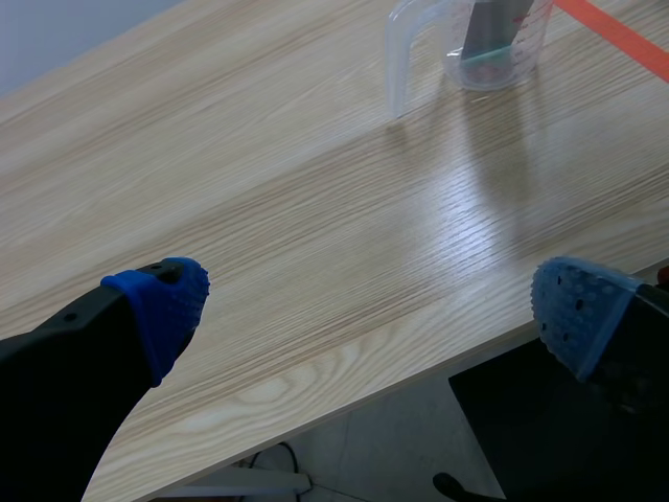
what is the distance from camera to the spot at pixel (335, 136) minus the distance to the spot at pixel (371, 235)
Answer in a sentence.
The spot at pixel (335, 136) is farther from the camera than the spot at pixel (371, 235) by 5.8 cm.
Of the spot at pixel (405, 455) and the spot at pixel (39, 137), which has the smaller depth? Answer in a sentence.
Between the spot at pixel (405, 455) and the spot at pixel (39, 137), the one more in the foreground is the spot at pixel (39, 137).
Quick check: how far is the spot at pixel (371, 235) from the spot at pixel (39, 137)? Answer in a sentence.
In the real scene, the spot at pixel (371, 235) and the spot at pixel (39, 137) are separated by 46.2 cm, point to point.
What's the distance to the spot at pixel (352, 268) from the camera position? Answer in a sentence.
The z-distance from the camera to the spot at pixel (352, 268) is 29.2 cm.
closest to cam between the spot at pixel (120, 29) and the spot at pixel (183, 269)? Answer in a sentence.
Between the spot at pixel (120, 29) and the spot at pixel (183, 269), the one more in the foreground is the spot at pixel (183, 269).
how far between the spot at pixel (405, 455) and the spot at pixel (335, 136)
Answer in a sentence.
From the spot at pixel (405, 455) to the spot at pixel (335, 136) it is 77.0 cm.
